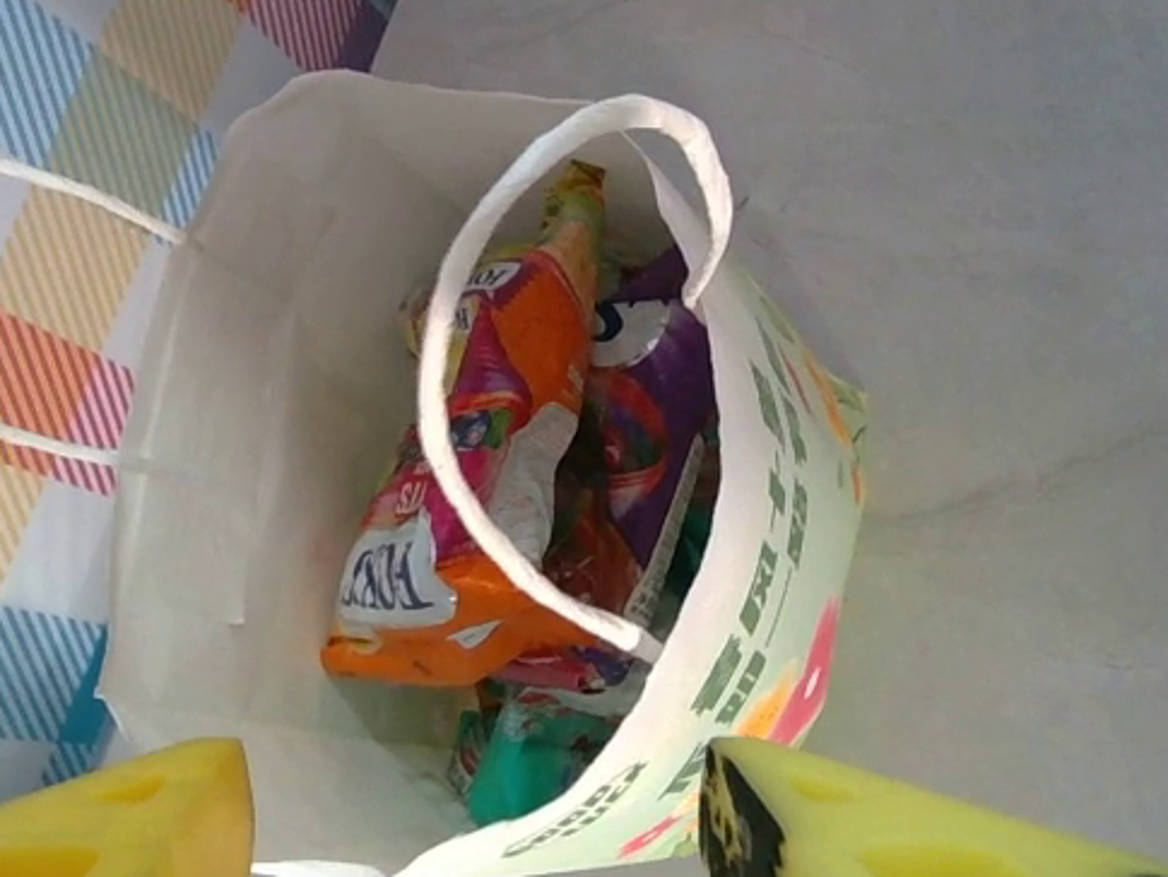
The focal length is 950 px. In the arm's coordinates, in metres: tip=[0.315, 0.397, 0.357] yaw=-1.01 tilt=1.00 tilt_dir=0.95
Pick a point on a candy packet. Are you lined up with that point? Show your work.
Candy packet: at (429, 613)
Where the gripper would land if lowered straight down: (934, 843)
Gap right in the image ≈ -0.084 m
Gap up in the image ≈ 0.054 m
Image right, in the arm's axes = (cos(yaw), sin(yaw)) = (cos(-1.01), sin(-1.01)) = (0.532, -0.847)
Image up, in the arm's axes = (-sin(yaw), cos(yaw)) = (0.847, 0.532)
Move = gap right * image right + gap up * image up = -0.084 * (0.532, -0.847) + 0.054 * (0.847, 0.532) = (0.001, 0.100) m
Goal = tip + move = (0.315, 0.397) + (0.001, 0.100) = (0.316, 0.497) m
Distance to move = sqrt(0.001^2 + 0.100^2) = 0.100 m
Lined up (within 0.02 m)? 0.100 >= 0.02, so no
